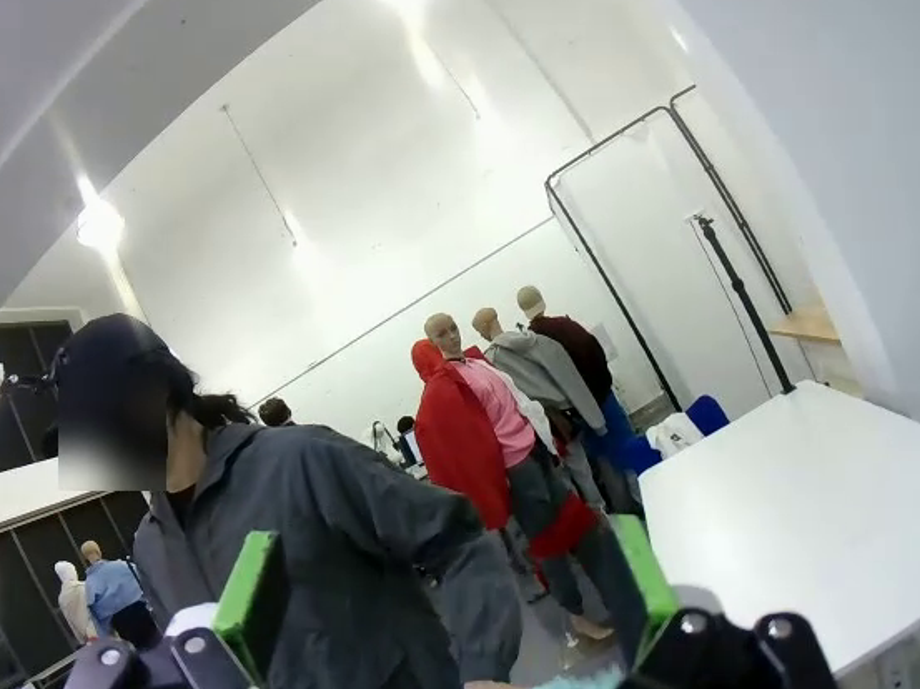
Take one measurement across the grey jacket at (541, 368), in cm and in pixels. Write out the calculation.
Actual size ≈ 80.9 cm
Endpoints: (504, 333), (604, 428)
Apparent size = √((604 - 504)² + (428 - 333)²) = 138 px
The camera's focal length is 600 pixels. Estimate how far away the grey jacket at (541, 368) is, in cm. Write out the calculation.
Distance = focal length × actual size / apparent size = 600 × 80.9 / 138 = 351.7 cm
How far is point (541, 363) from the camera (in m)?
3.373
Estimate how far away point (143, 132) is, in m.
1.729
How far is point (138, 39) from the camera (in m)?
1.350
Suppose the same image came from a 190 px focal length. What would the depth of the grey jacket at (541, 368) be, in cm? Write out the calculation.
Distance = focal length × actual size / apparent size = 190 × 80.9 / 138 = 111.4 cm
